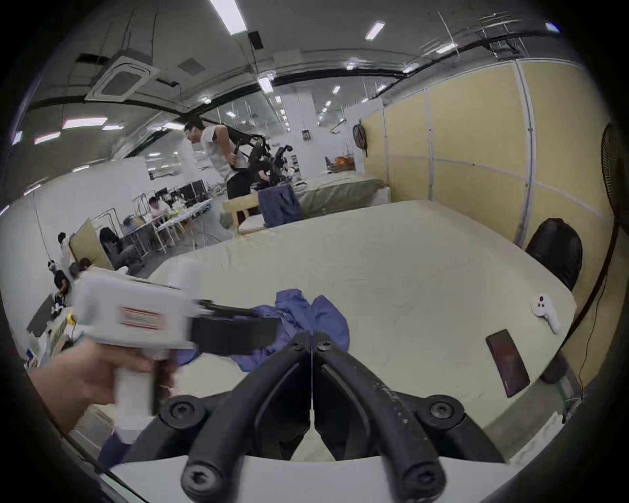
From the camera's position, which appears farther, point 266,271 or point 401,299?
point 266,271

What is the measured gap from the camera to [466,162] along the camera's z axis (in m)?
0.927

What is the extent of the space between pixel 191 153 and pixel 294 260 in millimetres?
8235

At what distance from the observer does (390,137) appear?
6.354 ft

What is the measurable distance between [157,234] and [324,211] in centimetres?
332.2

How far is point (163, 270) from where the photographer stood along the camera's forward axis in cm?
97.8

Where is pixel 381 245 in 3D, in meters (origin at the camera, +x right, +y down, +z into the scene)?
(0.267, -0.025, 0.713)

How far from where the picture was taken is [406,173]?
5.961 feet

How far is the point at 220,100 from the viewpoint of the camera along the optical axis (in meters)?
4.195

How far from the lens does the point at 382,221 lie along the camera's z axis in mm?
921

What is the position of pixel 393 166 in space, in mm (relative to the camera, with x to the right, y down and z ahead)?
(1010, -1097, 2085)

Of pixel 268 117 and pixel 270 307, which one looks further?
pixel 268 117

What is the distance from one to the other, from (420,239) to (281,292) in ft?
1.904

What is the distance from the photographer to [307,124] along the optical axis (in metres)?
5.503

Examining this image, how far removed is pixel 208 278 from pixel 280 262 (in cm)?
35.9

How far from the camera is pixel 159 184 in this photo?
5.181 m

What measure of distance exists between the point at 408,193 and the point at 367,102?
7.210 ft

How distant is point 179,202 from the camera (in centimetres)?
155.4

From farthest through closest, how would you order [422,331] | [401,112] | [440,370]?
[401,112], [422,331], [440,370]

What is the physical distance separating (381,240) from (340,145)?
6665 millimetres

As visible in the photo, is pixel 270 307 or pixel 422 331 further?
pixel 270 307

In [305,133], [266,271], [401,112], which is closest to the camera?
[266,271]

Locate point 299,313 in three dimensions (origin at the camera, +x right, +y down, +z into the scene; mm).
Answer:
(-40, 164, 479)
